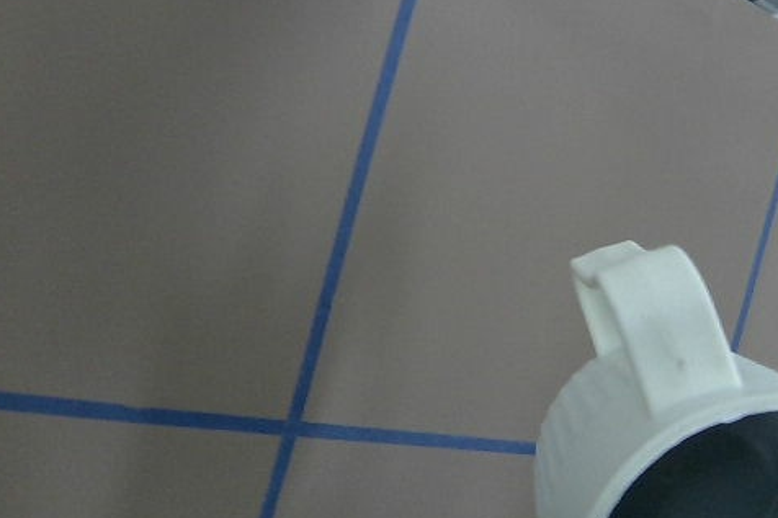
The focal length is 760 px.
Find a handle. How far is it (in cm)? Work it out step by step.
Location: (646, 304)
Endpoints: (624, 243), (681, 400)
Span in the image = √((681 - 624)² + (400 - 243)²) = 167 px
True span ≈ 3.7 cm
Depth = focal length · true span / span in the image = 760 · 3.7 / 167 = 16.8 cm
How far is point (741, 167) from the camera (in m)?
0.678
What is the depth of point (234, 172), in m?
0.449
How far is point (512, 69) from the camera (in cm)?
54.2
